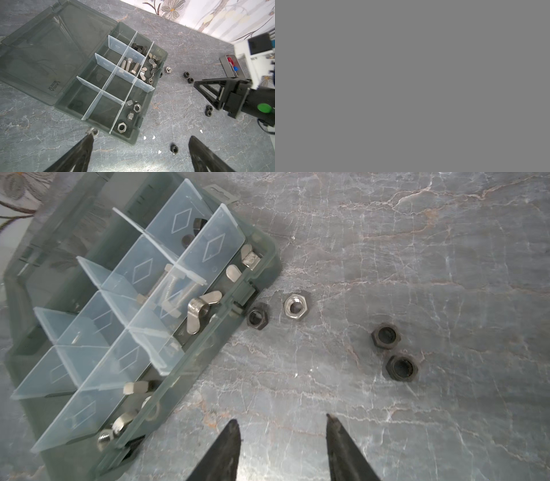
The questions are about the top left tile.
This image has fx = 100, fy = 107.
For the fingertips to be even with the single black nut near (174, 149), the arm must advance 0.12 meters.
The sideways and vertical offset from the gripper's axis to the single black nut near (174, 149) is 0.11 meters right and 0.22 meters down.
